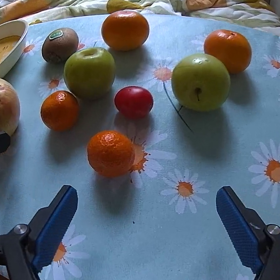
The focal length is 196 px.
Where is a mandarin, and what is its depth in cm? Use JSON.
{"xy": [110, 153], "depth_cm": 13.3}
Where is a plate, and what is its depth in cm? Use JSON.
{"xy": [14, 53], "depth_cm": 20.6}
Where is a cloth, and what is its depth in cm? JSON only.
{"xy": [177, 253], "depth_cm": 12.4}
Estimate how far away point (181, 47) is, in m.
0.237
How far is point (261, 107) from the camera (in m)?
0.187
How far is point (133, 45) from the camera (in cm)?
21.3
